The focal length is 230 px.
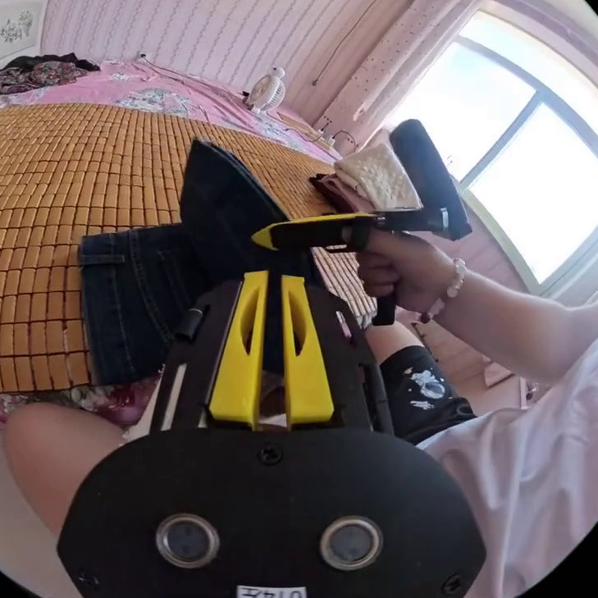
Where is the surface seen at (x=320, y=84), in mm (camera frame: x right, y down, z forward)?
(249, -1971, 1552)

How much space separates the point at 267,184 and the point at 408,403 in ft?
2.078

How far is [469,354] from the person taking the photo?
1.459 meters

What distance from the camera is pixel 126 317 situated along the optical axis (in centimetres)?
21.8

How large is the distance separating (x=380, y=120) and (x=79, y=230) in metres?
2.101

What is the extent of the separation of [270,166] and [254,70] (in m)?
1.508

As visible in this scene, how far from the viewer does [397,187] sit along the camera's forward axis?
28.30 inches

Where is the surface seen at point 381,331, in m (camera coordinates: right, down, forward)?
(0.190, 0.078, 0.518)

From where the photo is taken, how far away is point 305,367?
0.252 ft

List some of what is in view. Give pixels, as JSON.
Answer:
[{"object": "dark patterned garment", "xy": [30, 75]}, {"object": "woven bamboo mat", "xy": [5, 216]}, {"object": "bed", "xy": [129, 86]}, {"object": "blue jeans", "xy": [129, 299]}]

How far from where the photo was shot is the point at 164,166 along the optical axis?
1.350ft

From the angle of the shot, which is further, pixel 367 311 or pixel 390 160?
pixel 390 160

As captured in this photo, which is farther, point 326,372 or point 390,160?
point 390,160

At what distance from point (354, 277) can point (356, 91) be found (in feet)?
6.990

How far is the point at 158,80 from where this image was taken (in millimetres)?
709

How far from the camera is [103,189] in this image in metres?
0.288

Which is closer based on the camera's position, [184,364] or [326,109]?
[184,364]

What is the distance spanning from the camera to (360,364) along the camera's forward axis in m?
0.080
